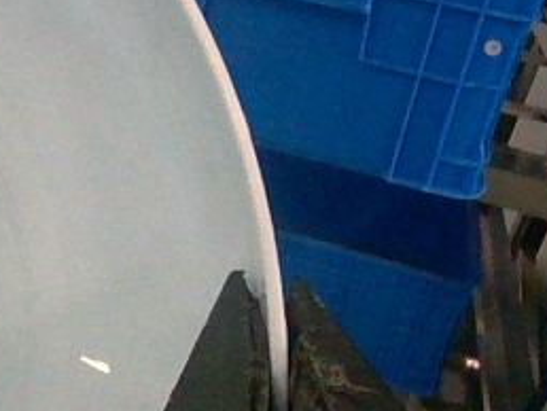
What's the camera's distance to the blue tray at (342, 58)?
56.2 cm

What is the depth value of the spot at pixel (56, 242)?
11.6 cm

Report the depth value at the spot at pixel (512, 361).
118.5 cm

